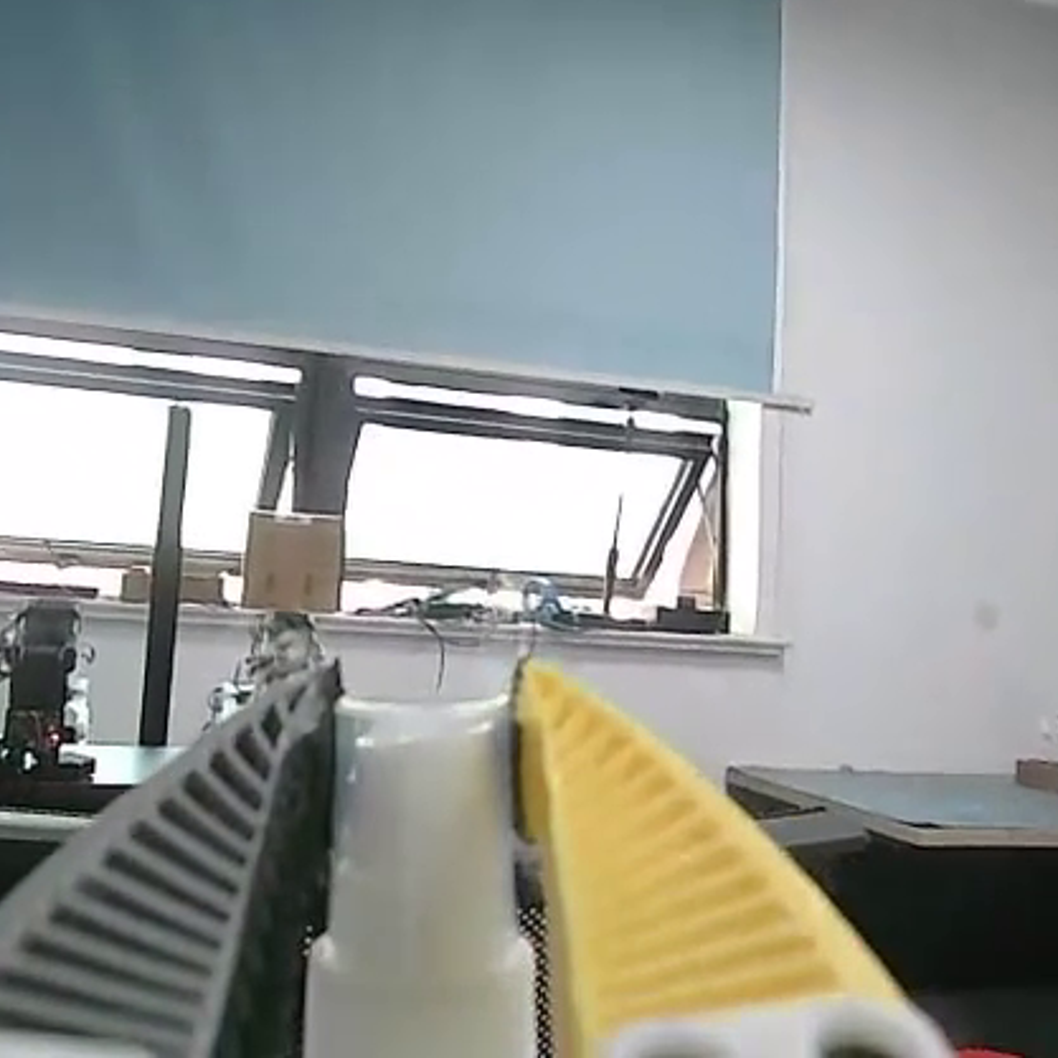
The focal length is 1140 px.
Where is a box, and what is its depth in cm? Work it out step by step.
Position in the image: (295, 551)
Edge pixels: (244, 559), (340, 565)
Size in pixels = sqrt((340 - 244)^2 + (565 - 559)^2) = 96 px
True size ≈ 18.4 cm
Depth = focal length * true size / size in pixels = 1140 * 18.4 / 96 = 218.5 cm
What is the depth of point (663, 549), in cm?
261.8
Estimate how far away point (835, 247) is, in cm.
267.1
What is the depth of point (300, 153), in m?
2.313
